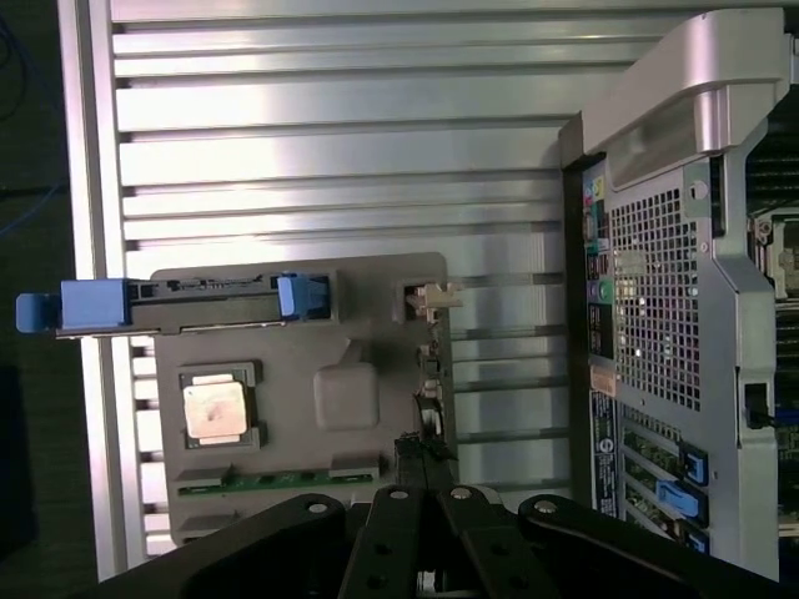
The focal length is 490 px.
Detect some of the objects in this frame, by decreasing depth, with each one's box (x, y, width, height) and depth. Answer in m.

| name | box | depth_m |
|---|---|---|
| computer processor | [179, 362, 83, 87] | 0.346 |
| silver computer case | [561, 9, 234, 569] | 0.253 |

